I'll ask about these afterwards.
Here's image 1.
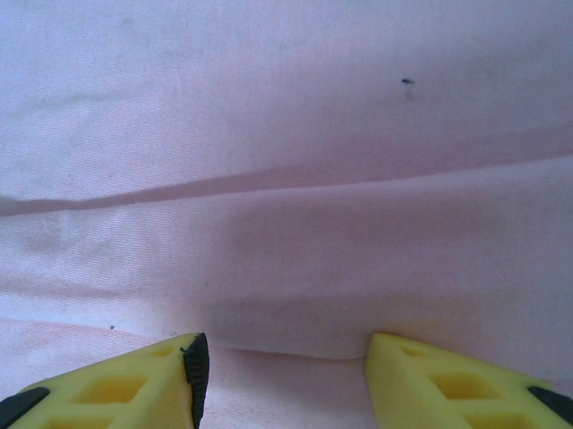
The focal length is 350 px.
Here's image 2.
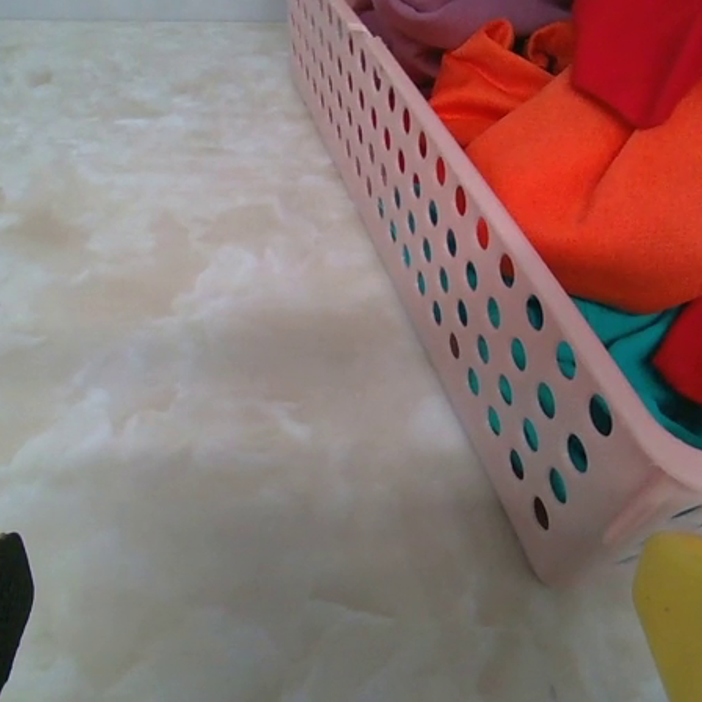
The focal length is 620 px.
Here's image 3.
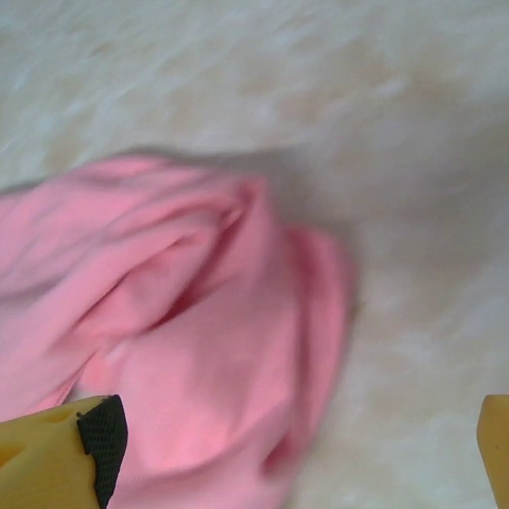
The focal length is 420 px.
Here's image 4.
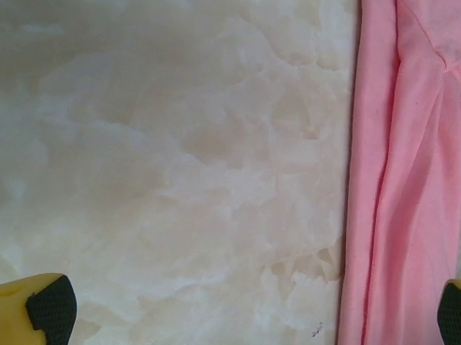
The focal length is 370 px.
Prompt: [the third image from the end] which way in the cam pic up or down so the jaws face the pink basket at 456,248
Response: Up

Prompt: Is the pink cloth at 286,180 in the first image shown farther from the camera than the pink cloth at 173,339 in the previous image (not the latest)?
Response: No

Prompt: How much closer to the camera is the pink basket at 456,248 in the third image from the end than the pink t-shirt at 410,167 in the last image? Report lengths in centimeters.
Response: 7.1 centimeters

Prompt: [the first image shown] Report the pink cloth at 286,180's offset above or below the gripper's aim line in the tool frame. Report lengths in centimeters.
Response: Up: 3.8 centimeters

